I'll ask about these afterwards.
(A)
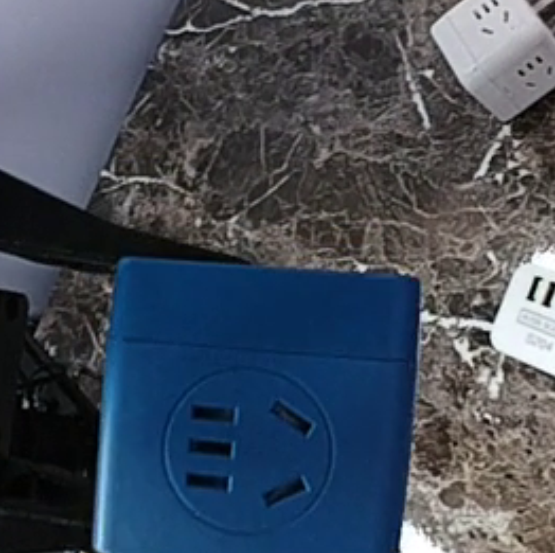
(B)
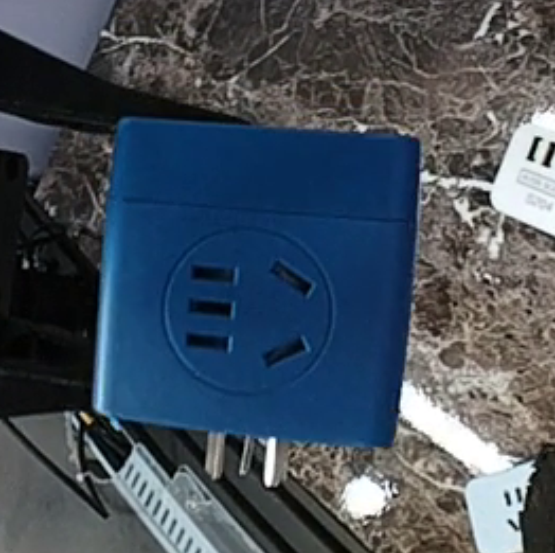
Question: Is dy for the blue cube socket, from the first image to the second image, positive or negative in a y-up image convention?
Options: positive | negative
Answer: positive

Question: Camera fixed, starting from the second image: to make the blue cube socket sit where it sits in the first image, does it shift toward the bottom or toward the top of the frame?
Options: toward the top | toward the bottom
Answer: toward the bottom

